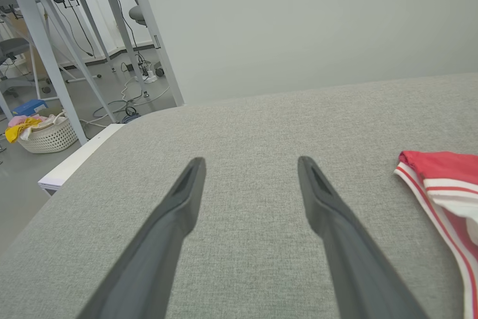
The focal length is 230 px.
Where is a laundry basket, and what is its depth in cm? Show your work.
Pixel: (50, 140)
Edge pixels: (43, 128), (52, 152)
Size in pixels = sqrt((52 - 43)**2 + (152 - 128)**2) = 26 px
Actual size ~ 12.6 cm
Depth = focal length * actual size / size in pixels = 230 * 12.6 / 26 = 111.5 cm
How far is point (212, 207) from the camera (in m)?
0.236
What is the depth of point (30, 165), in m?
1.174
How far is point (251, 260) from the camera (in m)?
0.189
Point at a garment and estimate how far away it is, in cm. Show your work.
Pixel: (12, 132)
Edge pixels: (6, 138), (33, 117)
Size in pixels = sqrt((33 - 6)**2 + (138 - 117)**2) = 34 px
Actual size ~ 16.9 cm
Depth = focal length * actual size / size in pixels = 230 * 16.9 / 34 = 114.3 cm
